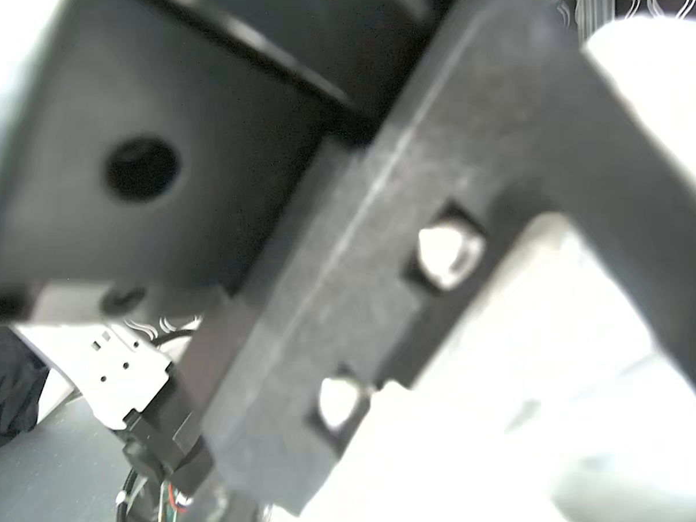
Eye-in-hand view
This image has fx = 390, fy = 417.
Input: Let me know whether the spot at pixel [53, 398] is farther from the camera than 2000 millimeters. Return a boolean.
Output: False
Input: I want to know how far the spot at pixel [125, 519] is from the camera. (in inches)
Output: 16.9 inches
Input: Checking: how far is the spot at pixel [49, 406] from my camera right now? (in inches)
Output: 25.0 inches
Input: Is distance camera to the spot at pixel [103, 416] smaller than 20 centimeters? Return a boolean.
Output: False
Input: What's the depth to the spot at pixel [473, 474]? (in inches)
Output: 1.8 inches
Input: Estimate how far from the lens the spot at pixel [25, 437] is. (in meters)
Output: 0.626 meters
